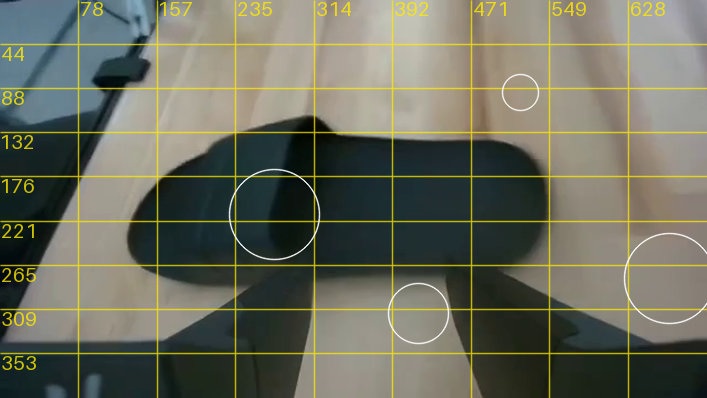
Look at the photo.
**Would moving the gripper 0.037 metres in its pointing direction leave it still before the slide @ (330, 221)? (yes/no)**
Yes

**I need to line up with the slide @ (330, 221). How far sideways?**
Left: 0.022 metres

